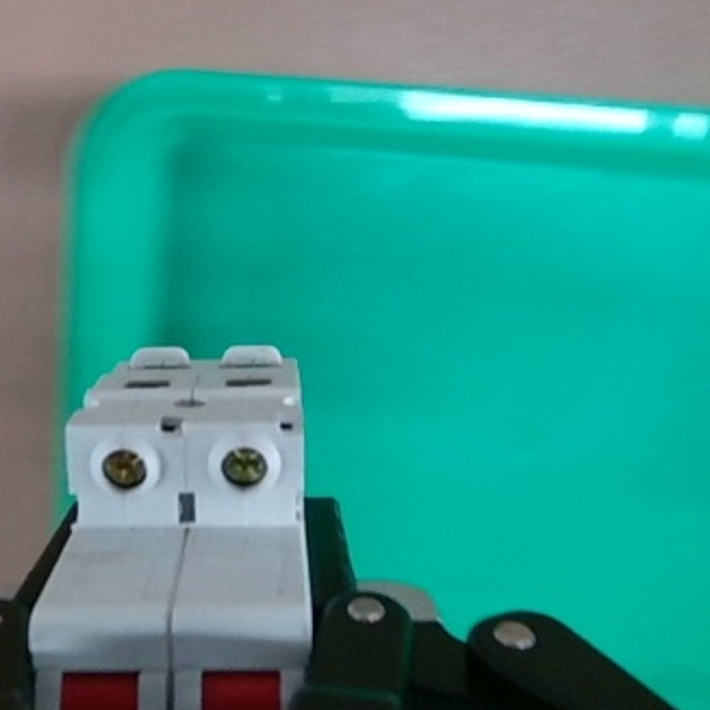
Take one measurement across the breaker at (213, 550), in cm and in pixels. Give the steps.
Actual size ~ 3.6 cm
Endpoints: (59, 550), (307, 550)
Apparent size = 307 - 59 = 248 px
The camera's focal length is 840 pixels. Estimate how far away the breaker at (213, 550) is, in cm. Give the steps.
Distance from the camera = focal length * actual size / apparent size = 840 * 3.6 / 248 = 12.2 cm
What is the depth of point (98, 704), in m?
0.106
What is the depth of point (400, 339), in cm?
30.7
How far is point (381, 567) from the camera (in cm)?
32.3
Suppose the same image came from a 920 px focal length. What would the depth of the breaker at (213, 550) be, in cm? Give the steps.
Distance from the camera = focal length * actual size / apparent size = 920 * 3.6 / 248 = 13.4 cm
